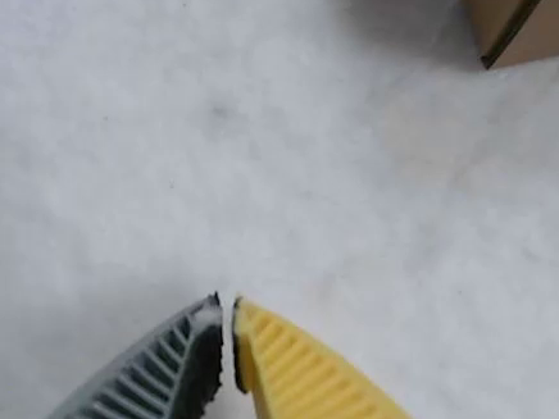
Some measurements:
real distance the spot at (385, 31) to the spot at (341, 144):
37 mm
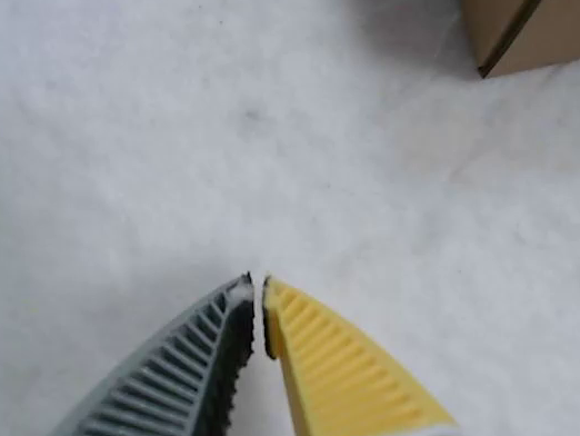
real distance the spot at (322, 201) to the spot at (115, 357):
85 mm
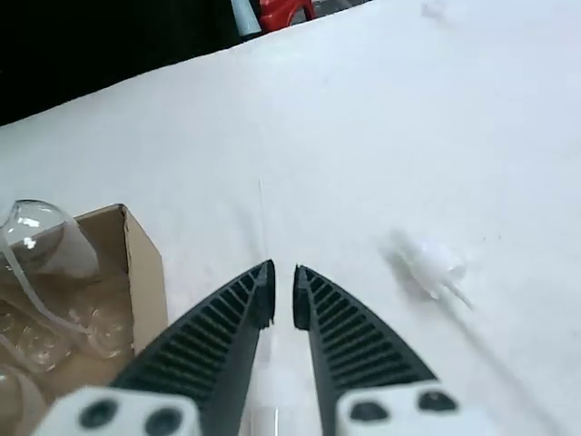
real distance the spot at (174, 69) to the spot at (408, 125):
257 mm
